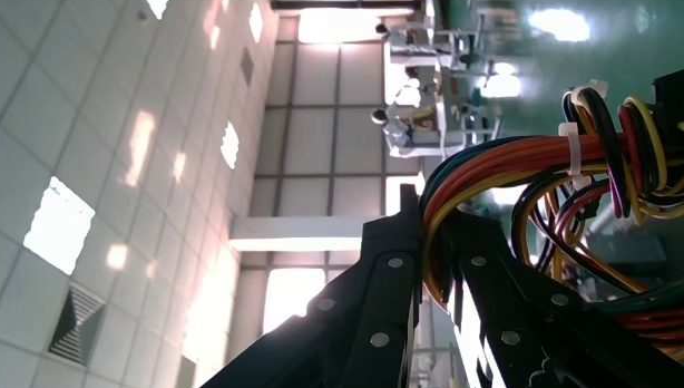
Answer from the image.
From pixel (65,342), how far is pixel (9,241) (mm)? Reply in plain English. The straight-line distance between pixel (65,342) and pixel (9,241) is 1094 mm.
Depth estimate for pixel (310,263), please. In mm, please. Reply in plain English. The camera sees pixel (310,263) at a depth of 8839 mm.
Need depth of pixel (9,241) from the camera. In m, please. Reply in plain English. The distance from the camera to pixel (9,241) is 3.804 m.
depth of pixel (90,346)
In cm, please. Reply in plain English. Pixel (90,346) sits 473.1 cm from the camera.
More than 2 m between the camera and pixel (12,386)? yep
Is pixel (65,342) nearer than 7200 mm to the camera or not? yep
